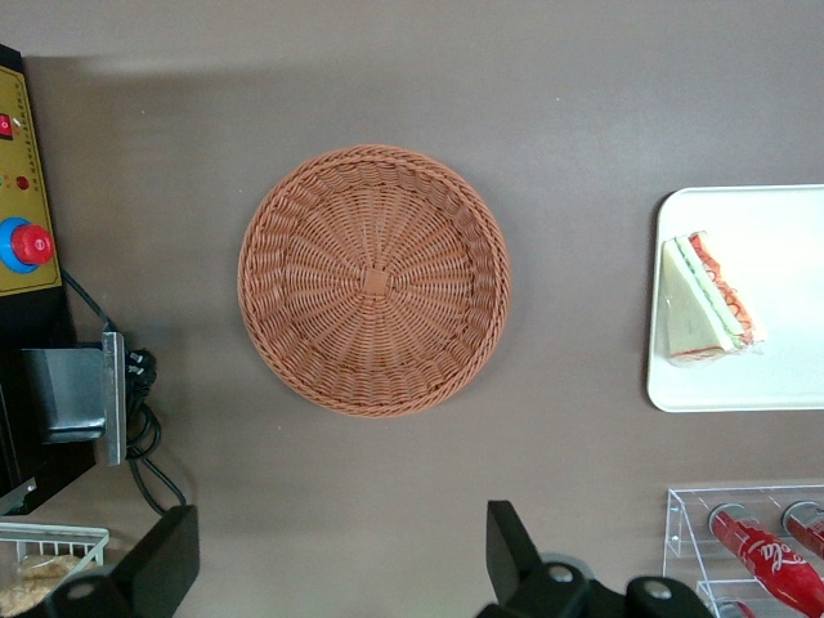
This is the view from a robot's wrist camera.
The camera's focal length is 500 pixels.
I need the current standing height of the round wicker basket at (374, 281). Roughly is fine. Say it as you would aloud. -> five centimetres
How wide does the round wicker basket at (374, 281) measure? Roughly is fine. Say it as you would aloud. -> twenty-nine centimetres
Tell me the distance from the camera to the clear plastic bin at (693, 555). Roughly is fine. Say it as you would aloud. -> sixty-four centimetres
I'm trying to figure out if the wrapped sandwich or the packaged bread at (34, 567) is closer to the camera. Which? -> the wrapped sandwich
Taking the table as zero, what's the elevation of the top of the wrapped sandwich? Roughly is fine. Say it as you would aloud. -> ten centimetres
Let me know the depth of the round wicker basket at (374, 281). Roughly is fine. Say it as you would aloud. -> fifty-eight centimetres
